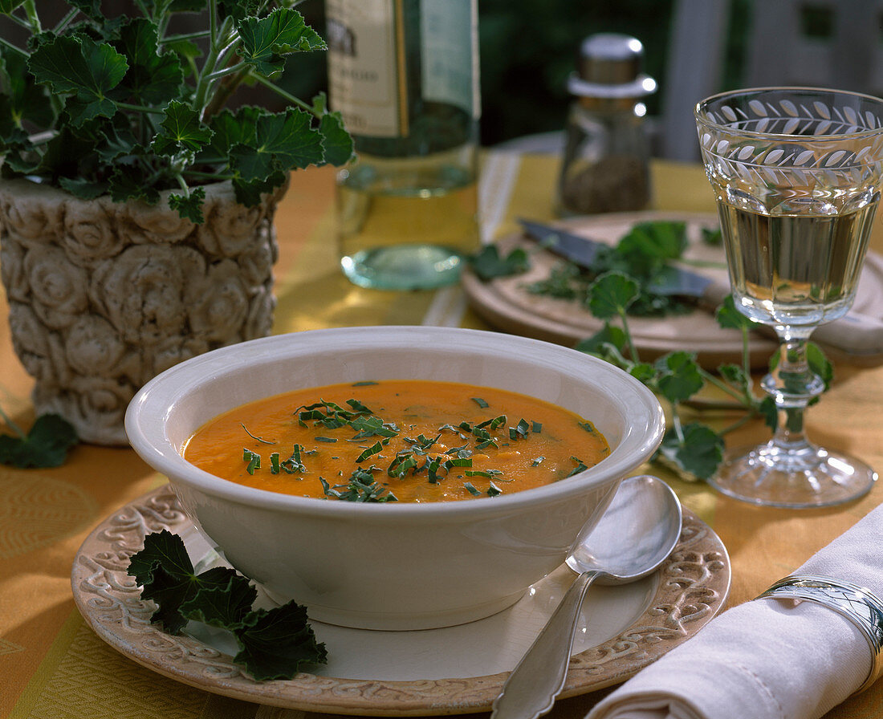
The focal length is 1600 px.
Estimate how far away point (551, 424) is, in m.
0.575
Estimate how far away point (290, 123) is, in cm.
61.7
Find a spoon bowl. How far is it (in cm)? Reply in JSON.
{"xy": [630, 533], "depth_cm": 57.8}
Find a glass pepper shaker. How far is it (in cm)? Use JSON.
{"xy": [607, 130], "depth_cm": 93.8}
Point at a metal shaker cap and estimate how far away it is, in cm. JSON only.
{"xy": [610, 68], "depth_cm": 92.5}
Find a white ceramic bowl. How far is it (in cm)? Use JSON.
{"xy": [395, 534], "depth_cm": 50.0}
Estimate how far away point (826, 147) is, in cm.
58.8
